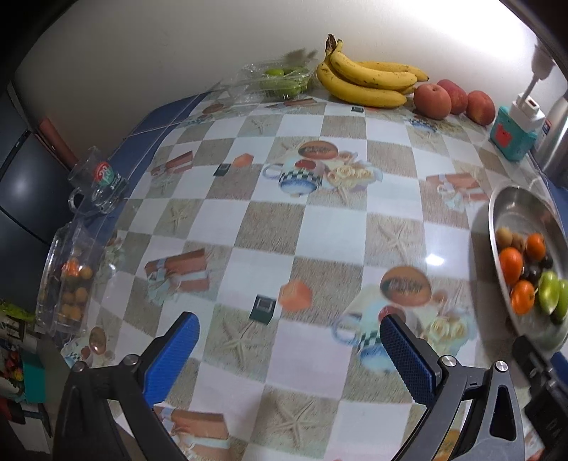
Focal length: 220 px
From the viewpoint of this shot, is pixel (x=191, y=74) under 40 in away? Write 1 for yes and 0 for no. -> 1
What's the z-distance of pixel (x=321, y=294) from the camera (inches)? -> 7.5
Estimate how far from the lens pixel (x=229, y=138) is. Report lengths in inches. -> 12.3
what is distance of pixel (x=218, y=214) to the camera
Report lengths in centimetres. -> 25.0
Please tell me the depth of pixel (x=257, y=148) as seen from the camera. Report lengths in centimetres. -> 29.0
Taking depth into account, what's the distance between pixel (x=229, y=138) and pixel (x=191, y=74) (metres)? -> 0.361
